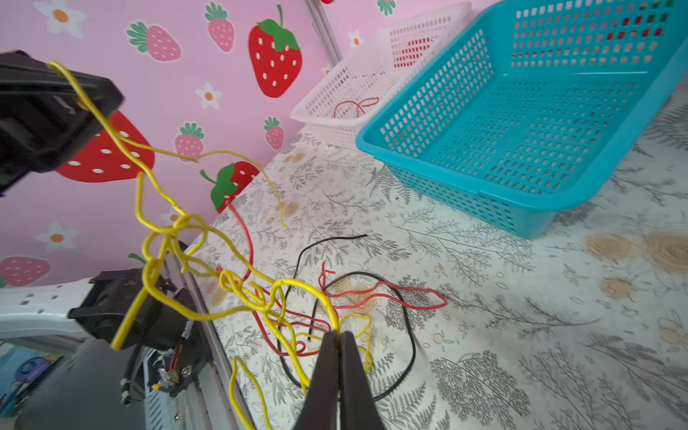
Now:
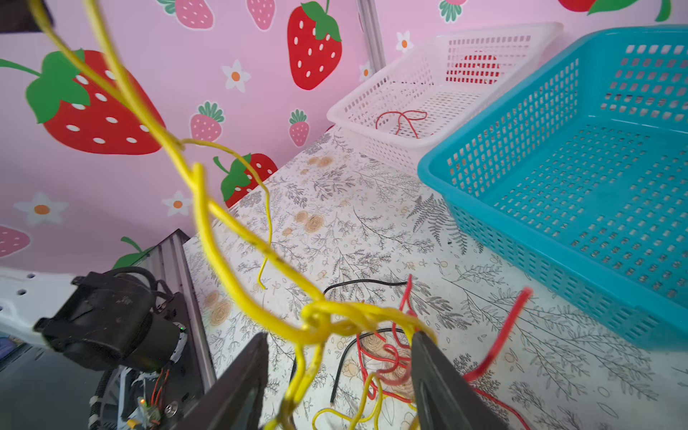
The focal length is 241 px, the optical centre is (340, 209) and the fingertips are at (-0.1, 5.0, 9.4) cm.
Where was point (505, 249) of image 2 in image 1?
[435, 191]
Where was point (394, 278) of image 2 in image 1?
[355, 234]
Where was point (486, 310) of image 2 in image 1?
[422, 241]
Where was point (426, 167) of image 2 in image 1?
[361, 138]
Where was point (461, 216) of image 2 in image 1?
[402, 174]
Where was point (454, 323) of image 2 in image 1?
[399, 256]
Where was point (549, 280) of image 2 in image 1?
[461, 205]
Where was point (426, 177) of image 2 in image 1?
[364, 146]
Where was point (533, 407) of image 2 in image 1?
[453, 298]
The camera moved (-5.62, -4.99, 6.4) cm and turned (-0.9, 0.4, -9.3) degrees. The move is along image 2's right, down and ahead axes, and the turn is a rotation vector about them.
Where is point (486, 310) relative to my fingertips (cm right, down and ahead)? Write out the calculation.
Match in image 1: (422, 241)
Lens distortion: small
Without the rotation = (422, 241) rotated by (0.9, -0.4, 9.3) degrees = (414, 250)
Disparity in x = 414 - 486 = -72 px
Pixels from centre = 414 - 340 = 74 px
Depth = (focal length * move right - pixels from centre * move ahead) / disparity = (241 * (-5.62) - 74 * 6.4) / (-72) = (-1354.42 - 473.6) / (-72) = -1828.02 / (-72) = 25.4 cm
Right of the camera ≈ 15.4 cm
Down from the camera ≈ 10.0 cm
Offset = (right, down, depth) - fingertips = (15.4, 10.0, 25.4) - (-0.1, 5.0, 9.4) = (15.5, 5.0, 16.0) cm
Between the fingers? no
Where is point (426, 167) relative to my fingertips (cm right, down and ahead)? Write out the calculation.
Match in image 1: (361, 138)
Lens distortion: small
Without the rotation = (361, 138) rotated by (0.9, -0.4, 9.3) degrees = (371, 138)
Disparity in x = 371 - 426 = -55 px
Pixels from centre = 371 - 340 = 31 px
Depth = (focal length * move right - pixels from centre * move ahead) / disparity = (241 * (-5.62) - 31 * 6.4) / (-55) = (-1354.42 - 198.4) / (-55) = -1552.82 / (-55) = 28.2 cm
Right of the camera ≈ 10.1 cm
Down from the camera ≈ -4.5 cm
Offset = (right, down, depth) - fingertips = (10.1, -4.5, 28.2) - (-0.1, 5.0, 9.4) = (10.2, -9.5, 18.8) cm
Between the fingers? no
